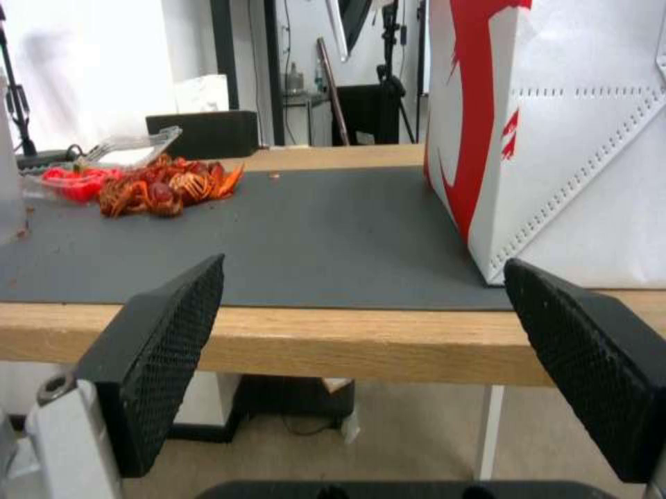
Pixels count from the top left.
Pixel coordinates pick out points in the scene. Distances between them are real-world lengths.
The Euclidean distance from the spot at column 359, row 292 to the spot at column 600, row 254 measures 15.8 cm.
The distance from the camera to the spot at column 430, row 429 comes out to 119.8 cm.
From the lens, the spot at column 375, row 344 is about 18.9 cm away.
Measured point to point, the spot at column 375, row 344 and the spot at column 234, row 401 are 116.9 cm apart.
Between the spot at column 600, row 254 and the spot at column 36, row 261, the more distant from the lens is the spot at column 36, row 261.
